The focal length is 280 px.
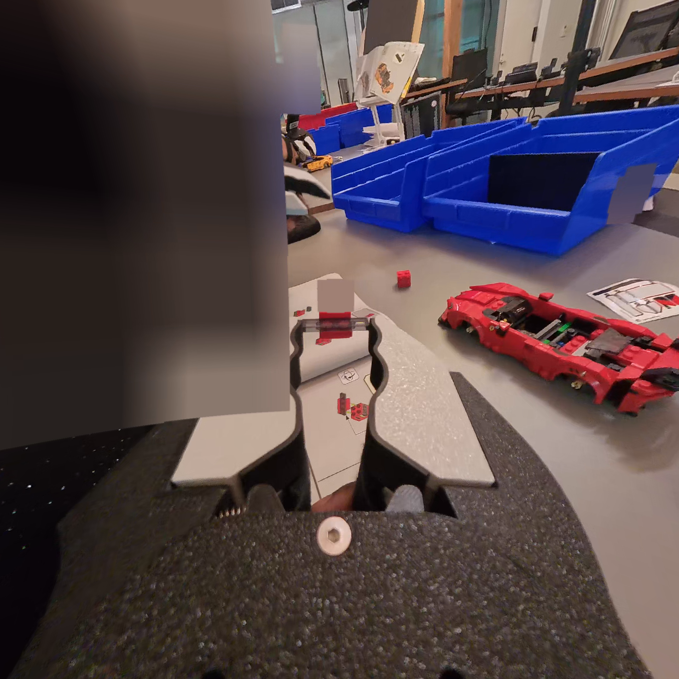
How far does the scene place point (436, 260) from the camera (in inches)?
15.43

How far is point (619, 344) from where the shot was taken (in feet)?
0.636

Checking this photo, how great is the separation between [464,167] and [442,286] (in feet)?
0.781

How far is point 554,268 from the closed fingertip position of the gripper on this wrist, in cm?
31.7

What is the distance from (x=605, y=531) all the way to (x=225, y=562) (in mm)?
194

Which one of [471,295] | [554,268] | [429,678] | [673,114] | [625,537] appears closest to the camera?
[429,678]

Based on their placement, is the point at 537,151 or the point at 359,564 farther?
the point at 537,151

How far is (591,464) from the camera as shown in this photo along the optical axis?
0.170m

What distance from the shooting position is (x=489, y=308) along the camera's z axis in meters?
0.259

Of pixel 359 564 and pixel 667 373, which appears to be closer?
pixel 359 564

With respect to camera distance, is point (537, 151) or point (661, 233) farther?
point (537, 151)

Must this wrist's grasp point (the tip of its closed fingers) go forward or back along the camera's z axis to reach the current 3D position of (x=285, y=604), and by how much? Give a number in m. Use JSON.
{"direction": "back", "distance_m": 0.102}

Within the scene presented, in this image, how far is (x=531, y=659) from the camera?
0.038 meters

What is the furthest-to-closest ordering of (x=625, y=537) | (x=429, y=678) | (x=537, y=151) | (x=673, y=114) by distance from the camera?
(x=537, y=151), (x=673, y=114), (x=625, y=537), (x=429, y=678)

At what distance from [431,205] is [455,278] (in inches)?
5.62

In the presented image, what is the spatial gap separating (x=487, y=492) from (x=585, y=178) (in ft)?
1.626

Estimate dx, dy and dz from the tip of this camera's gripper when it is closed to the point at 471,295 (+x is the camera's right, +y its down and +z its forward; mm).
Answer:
(131, -35, 134)

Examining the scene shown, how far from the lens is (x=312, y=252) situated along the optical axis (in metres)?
0.498

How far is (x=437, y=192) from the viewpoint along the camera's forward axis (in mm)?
437

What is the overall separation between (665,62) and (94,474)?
318.0 centimetres

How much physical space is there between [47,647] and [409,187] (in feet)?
1.589

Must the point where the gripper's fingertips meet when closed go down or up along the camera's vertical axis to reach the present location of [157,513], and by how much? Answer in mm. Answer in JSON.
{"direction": "down", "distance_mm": 43}

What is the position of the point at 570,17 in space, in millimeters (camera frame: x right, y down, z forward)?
(3086, -4295, 3804)

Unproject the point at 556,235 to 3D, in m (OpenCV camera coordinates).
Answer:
(0.238, -0.114, 0.312)

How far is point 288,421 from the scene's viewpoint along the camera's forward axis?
7.6 centimetres

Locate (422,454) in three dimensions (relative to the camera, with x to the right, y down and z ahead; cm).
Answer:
(2.0, 2.8, 6.8)

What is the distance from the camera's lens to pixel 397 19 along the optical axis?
33.52 inches
